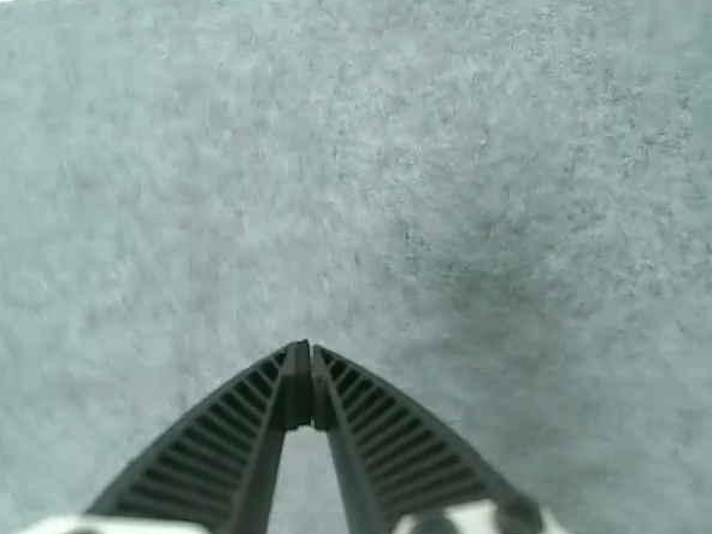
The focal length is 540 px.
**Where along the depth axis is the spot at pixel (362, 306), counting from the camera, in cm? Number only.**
32.9

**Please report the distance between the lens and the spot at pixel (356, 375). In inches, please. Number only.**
4.8

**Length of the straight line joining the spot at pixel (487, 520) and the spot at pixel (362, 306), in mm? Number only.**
254

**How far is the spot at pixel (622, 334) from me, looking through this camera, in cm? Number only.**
31.3

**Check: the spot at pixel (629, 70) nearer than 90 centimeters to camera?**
yes

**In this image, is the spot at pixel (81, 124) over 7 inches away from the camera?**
yes

